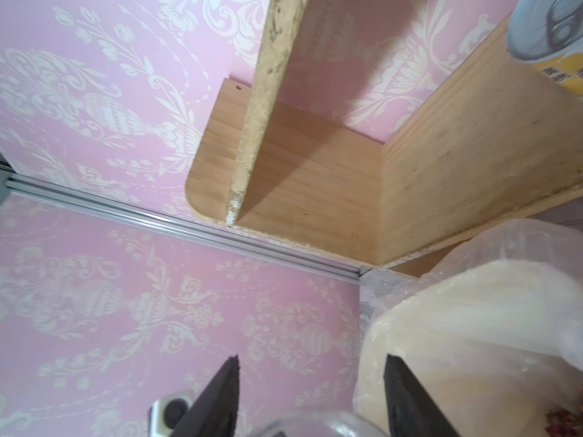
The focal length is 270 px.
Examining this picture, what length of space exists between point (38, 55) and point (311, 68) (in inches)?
16.21

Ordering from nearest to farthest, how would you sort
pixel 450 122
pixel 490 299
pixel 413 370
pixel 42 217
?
pixel 490 299 → pixel 413 370 → pixel 450 122 → pixel 42 217

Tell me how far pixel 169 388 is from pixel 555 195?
0.76 m

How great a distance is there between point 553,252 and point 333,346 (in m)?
0.76

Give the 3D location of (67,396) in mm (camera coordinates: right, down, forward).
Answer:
(-458, 342, 597)

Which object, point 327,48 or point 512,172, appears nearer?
point 512,172

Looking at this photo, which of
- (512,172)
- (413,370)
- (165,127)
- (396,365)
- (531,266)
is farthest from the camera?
(165,127)

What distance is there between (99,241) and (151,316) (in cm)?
22.7

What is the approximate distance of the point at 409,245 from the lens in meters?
0.32

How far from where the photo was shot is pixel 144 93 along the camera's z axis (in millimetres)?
465

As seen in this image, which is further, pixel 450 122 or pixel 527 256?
pixel 450 122

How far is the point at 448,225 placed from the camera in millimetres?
267

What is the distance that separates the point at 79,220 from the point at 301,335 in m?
0.65

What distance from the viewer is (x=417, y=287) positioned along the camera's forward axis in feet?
0.70

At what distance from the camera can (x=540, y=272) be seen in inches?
5.05

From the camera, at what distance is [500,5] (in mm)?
283

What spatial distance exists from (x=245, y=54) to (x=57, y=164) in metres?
0.56

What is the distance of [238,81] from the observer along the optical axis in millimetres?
417

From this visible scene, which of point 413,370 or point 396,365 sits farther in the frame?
point 413,370

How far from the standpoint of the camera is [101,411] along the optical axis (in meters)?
0.60

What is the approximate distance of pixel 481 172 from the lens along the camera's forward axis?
24.4 centimetres

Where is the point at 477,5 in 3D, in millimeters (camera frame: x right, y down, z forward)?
(206, -220, 288)

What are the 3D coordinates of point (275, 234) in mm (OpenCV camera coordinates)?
(-19, 18, 345)
